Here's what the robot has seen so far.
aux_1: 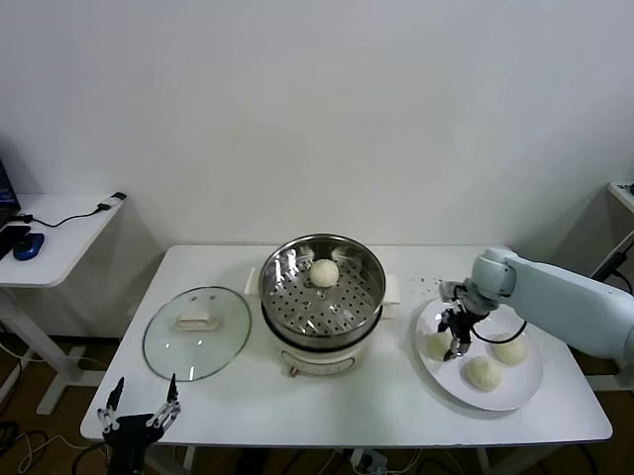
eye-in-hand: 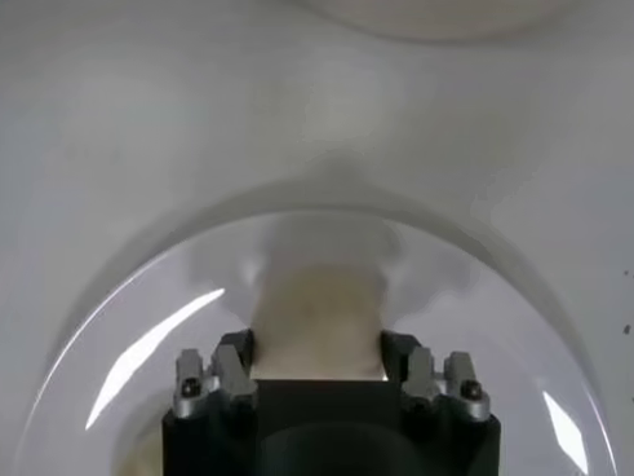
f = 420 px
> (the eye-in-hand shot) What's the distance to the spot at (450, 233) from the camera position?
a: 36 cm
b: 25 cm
b: 25 cm
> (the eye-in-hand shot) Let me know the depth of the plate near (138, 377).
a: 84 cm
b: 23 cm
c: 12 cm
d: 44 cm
b: 23 cm
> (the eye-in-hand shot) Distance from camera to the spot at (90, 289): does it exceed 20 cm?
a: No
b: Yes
b: Yes
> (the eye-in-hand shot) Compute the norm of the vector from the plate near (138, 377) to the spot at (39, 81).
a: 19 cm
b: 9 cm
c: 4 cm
a: 19 cm
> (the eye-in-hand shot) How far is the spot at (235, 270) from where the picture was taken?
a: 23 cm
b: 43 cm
a: 23 cm
